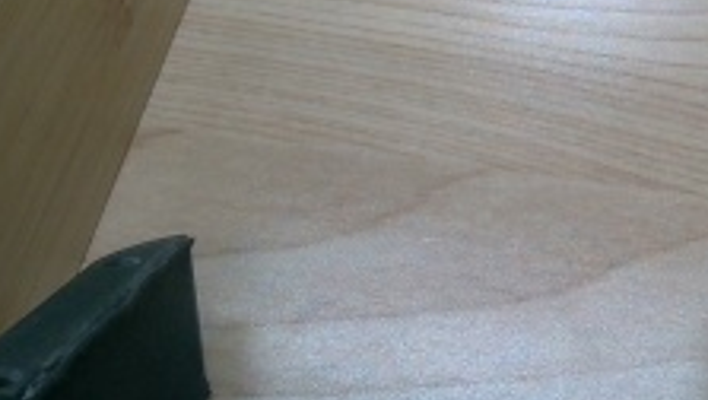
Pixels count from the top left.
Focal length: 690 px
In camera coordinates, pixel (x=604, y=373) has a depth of 9.5 cm.
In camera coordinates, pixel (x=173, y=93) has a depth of 13.0 cm.
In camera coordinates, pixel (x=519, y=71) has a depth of 12.5 cm.
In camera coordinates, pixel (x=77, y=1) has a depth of 10.8 cm.
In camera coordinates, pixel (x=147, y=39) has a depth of 12.8 cm.
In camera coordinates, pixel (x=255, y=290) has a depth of 10.8 cm.
